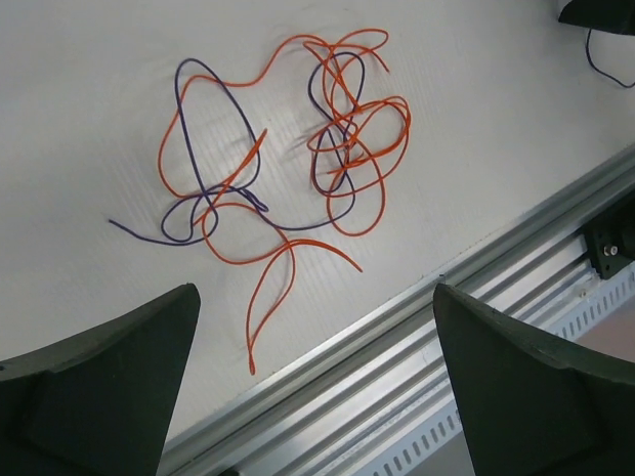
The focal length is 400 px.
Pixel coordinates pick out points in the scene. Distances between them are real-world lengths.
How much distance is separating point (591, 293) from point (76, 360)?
1.643 ft

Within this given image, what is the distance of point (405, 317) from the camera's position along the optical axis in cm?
35.5

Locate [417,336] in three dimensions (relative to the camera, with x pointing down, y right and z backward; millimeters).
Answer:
(89, 90, -360)

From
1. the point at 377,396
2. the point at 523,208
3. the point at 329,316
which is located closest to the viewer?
the point at 329,316

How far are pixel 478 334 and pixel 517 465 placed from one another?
0.105 feet

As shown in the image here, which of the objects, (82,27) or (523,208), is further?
(523,208)

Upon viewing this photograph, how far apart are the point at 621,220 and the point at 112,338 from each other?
49.8cm

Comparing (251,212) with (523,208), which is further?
(523,208)

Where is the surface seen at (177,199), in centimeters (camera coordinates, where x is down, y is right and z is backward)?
(-2.6, -9.5, -27.4)

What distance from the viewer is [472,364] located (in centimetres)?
11.2

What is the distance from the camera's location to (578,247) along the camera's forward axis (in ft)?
1.374

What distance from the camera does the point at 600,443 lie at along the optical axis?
0.061 meters

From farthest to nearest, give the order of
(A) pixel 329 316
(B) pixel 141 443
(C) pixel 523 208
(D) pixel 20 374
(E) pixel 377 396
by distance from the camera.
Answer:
(C) pixel 523 208 > (E) pixel 377 396 > (A) pixel 329 316 > (B) pixel 141 443 > (D) pixel 20 374

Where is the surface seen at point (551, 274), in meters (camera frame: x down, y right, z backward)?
(0.038, 0.242, -0.410)

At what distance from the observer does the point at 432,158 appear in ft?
1.116

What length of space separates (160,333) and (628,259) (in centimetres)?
50.6

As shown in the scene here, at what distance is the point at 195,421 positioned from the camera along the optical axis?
29.9 centimetres

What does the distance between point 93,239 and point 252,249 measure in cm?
10.4

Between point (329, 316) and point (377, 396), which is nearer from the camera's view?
point (329, 316)

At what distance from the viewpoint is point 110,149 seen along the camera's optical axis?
0.837ft

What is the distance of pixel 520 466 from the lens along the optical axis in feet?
0.277

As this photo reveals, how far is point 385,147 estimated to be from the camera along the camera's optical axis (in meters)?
0.324

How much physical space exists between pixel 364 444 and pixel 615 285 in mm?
337
